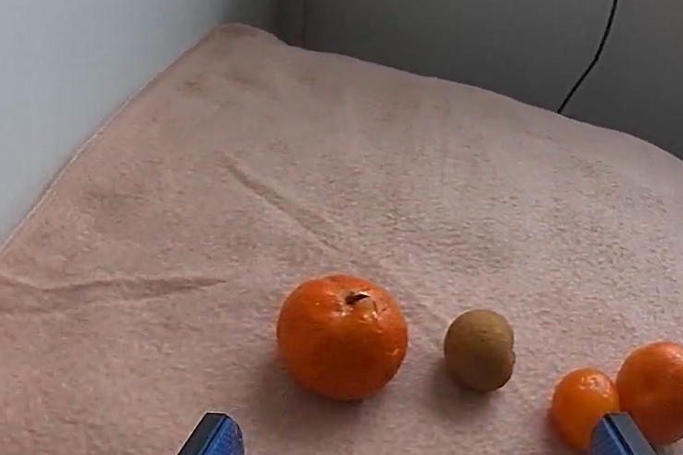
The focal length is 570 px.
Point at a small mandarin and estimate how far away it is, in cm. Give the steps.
Location: (583, 407)
Endpoints: (556, 435), (606, 375)
Span in pixels = sqrt((606 - 556)**2 + (435 - 375)**2) = 78 px
Real span ~ 2.6 cm
Depth = focal length * real span / span in pixels = 570 * 2.6 / 78 = 19.0 cm
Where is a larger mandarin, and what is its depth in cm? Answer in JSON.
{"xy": [663, 392], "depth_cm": 17.6}
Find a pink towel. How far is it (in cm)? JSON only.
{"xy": [392, 212], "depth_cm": 24.2}
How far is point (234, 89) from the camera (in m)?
0.28
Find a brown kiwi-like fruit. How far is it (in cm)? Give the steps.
Location: (479, 350)
Endpoints: (478, 309), (478, 393)
Span in pixels = 393 - 309 = 84 px
Real span ~ 2.8 cm
Depth = focal length * real span / span in pixels = 570 * 2.8 / 84 = 19.0 cm
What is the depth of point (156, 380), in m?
0.16
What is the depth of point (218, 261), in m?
0.20
